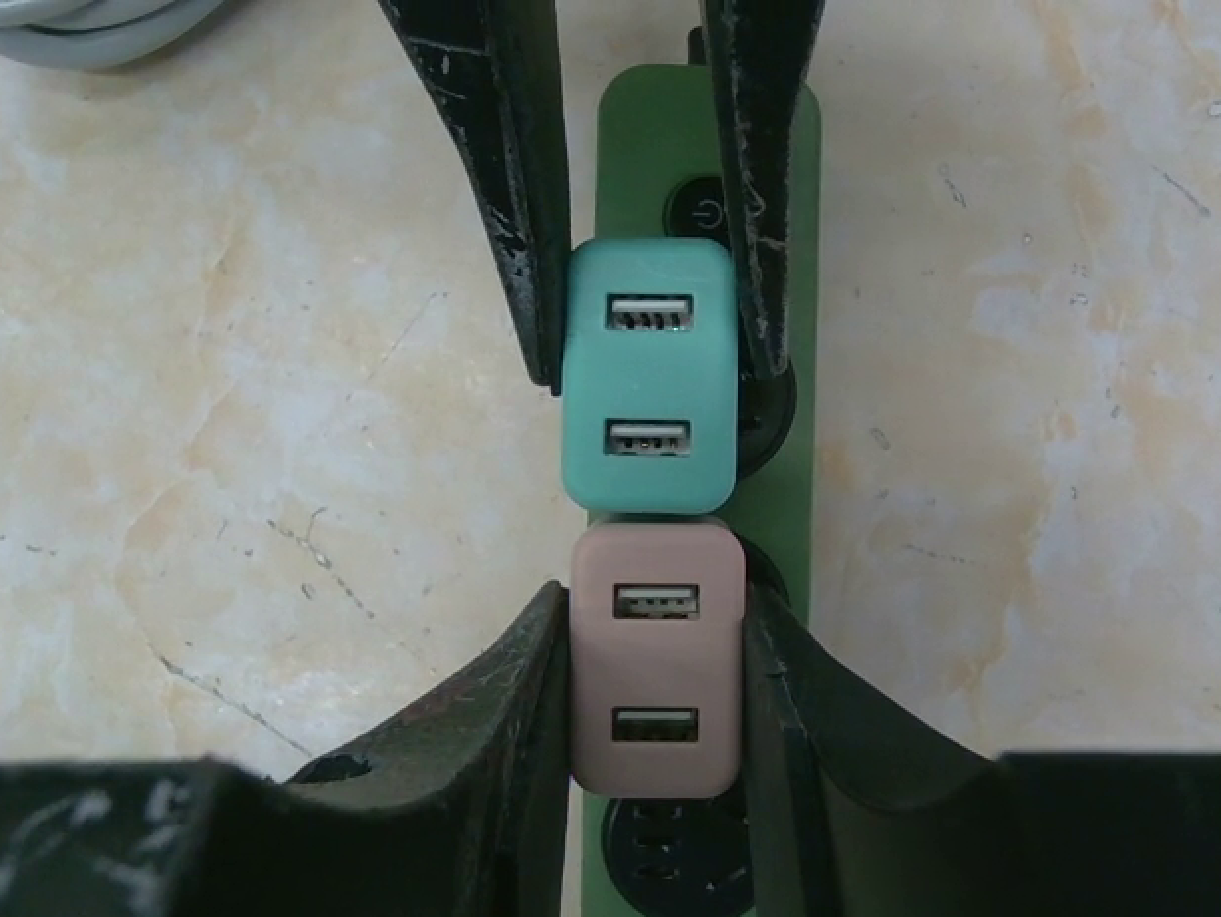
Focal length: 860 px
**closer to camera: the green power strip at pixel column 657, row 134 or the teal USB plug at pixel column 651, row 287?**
teal USB plug

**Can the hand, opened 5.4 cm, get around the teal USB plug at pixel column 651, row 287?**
Yes

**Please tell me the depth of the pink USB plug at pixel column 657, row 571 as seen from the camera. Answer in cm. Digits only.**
12

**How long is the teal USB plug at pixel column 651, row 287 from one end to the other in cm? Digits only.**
4

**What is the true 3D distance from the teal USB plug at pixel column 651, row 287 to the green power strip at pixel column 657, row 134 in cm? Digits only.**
6

